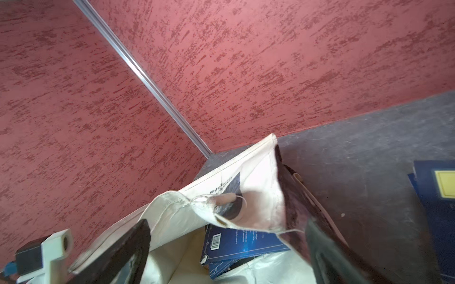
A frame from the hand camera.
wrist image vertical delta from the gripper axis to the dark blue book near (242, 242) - 21.1cm down.
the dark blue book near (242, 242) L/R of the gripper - Right.
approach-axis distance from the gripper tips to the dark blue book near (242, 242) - 12.7cm.
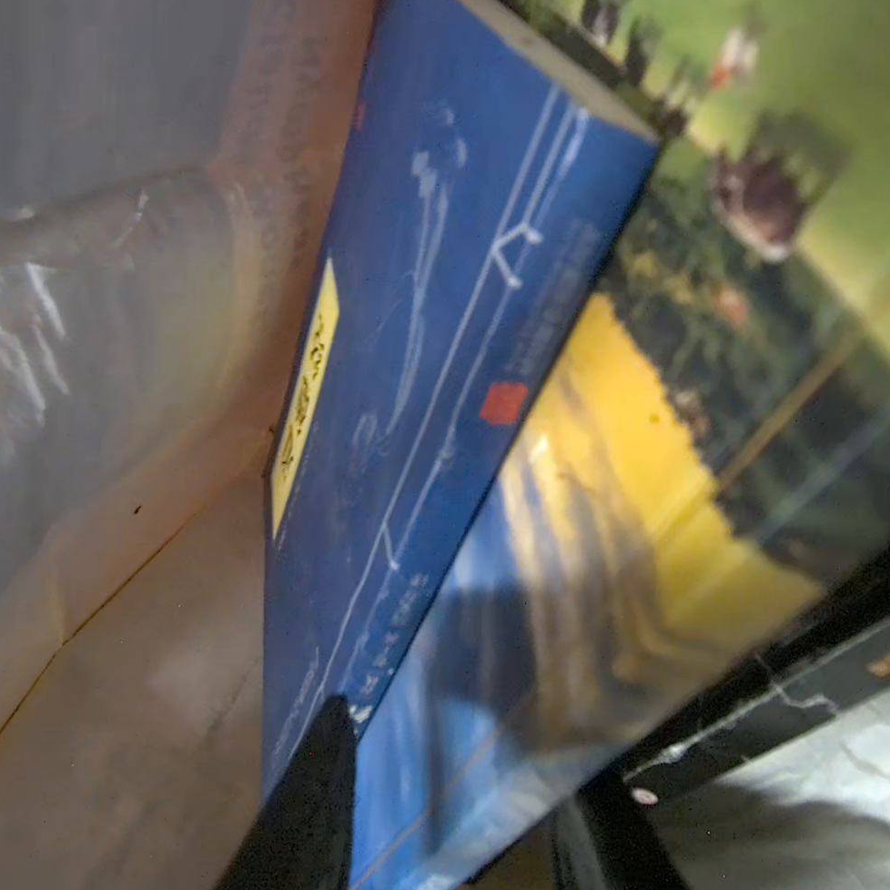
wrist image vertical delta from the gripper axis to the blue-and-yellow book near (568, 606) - 3.6cm up.
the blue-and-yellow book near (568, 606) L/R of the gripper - Right.
